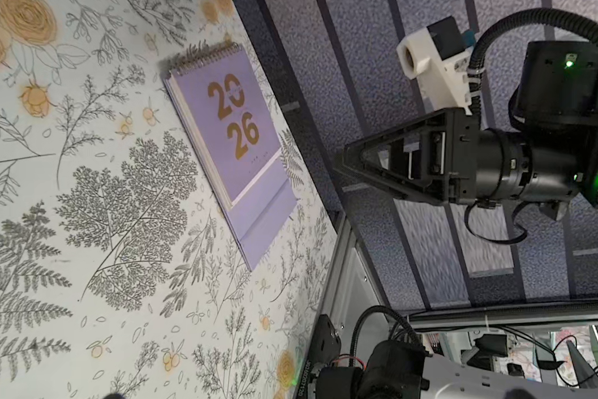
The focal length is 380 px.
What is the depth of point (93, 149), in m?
0.28
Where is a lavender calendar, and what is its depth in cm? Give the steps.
Position in the image: (213, 86)
Edges: (199, 56), (278, 230)
Apparent size = √((278 − 199)² + (230 − 56)²) = 191 px
Actual size ≈ 21.7 cm
Distance from the camera = focal length × actual size ÷ apparent size = 380 × 21.7 ÷ 191 = 43.2 cm
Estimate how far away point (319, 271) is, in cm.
59.6
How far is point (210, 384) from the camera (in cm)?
34.8
